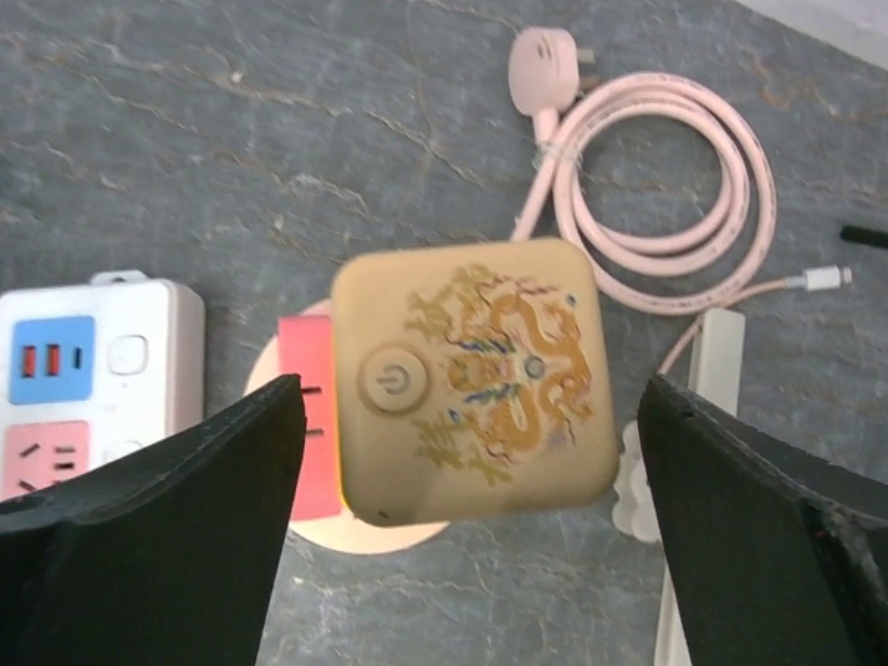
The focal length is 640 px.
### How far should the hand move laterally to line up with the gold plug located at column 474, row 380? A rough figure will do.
right 1 mm

